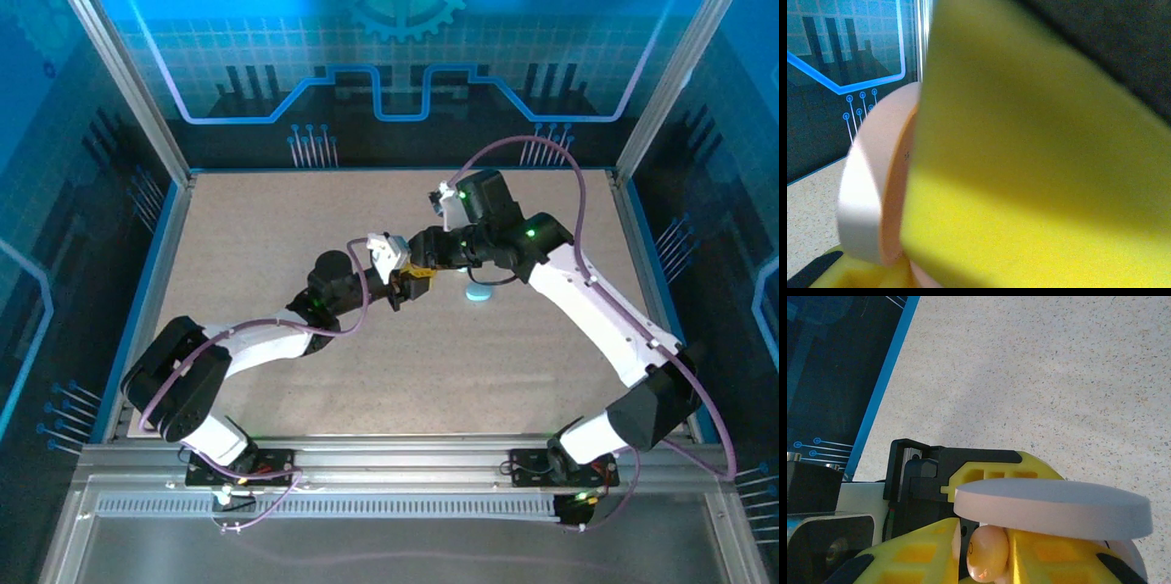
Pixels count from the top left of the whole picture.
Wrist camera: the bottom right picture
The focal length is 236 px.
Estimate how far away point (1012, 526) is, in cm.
6.1
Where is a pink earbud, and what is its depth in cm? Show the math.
Pixel: (987, 553)
Edges: (967, 550), (1008, 558)
Size in the image = √((1008 - 967)² + (558 - 550)²) = 42 px
Physical size ≈ 1.5 cm
Distance = focal length · physical size / size in the image = 236 · 1.5 / 42 = 8.4 cm
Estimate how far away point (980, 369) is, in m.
0.459
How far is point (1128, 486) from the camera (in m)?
0.290
